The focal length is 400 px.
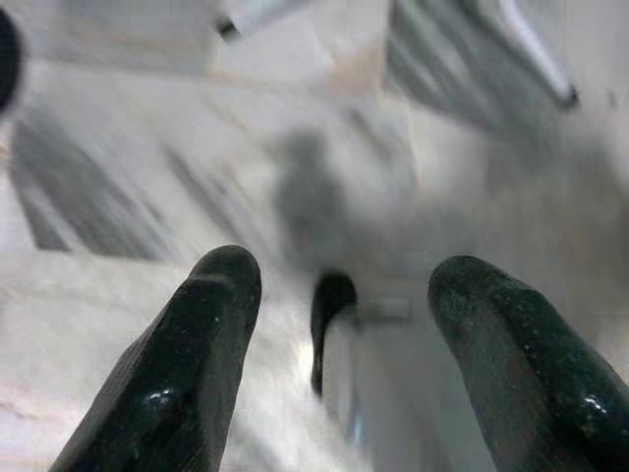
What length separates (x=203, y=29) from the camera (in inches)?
26.84

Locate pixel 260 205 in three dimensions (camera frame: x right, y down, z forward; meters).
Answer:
(-0.091, -0.048, 0.653)

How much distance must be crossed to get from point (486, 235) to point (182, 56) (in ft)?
1.929

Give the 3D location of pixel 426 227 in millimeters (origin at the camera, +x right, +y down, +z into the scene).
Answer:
(177, -12, 657)

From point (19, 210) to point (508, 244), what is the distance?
79.3 cm

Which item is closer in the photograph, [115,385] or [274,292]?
[115,385]

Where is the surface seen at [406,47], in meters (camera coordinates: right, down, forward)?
(0.154, -0.323, 0.693)

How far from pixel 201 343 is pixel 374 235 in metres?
0.601

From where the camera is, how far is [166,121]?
665 millimetres

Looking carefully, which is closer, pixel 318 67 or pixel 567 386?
pixel 567 386

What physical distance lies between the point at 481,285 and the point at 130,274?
0.649 m

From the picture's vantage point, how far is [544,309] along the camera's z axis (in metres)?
0.071

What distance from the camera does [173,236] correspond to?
0.644 m

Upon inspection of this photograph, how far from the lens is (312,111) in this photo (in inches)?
26.48

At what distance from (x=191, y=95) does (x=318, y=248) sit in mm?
331

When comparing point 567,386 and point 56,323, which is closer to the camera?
point 567,386

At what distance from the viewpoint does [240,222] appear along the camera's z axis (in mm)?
649

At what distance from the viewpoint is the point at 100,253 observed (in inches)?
25.17

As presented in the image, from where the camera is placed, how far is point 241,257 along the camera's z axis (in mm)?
91

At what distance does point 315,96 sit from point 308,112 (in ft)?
0.101

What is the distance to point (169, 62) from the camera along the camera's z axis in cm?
67.5
